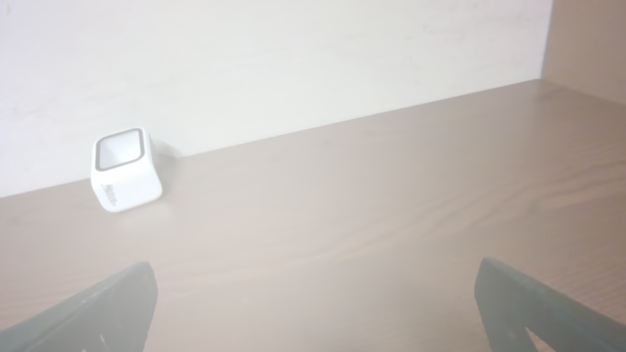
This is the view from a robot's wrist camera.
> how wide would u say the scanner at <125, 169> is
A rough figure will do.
In reality, the scanner at <125, 169> is 3 inches wide.
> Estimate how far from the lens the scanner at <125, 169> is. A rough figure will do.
The scanner at <125, 169> sits 17 inches from the camera.
